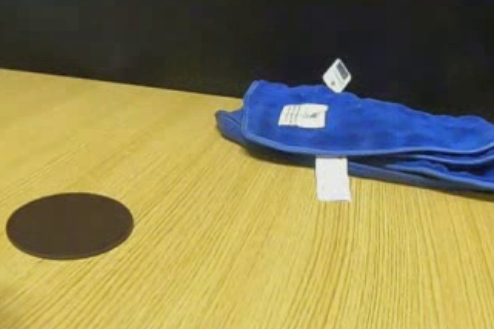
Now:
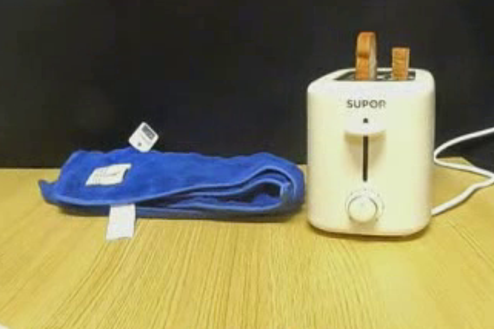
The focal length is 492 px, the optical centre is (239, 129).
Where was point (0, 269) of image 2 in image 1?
[195, 229]
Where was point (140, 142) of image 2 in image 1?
[334, 80]
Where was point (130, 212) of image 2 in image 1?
[341, 168]
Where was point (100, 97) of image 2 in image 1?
[286, 20]
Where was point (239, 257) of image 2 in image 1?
[482, 242]
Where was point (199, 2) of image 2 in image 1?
out of view
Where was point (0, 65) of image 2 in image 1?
out of view
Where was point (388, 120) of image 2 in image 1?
out of view
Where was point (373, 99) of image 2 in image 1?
out of view
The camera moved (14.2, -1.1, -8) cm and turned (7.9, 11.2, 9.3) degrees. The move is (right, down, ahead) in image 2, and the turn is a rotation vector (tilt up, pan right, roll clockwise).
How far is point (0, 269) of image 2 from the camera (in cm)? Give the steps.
In image 1: (195, 229)
Lens distortion: too large to triangulate
Depth by eye ≈ 40.9 cm
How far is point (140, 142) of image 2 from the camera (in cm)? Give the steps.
In image 1: (334, 80)
Lens distortion: too large to triangulate
Depth by eye ≈ 72.7 cm
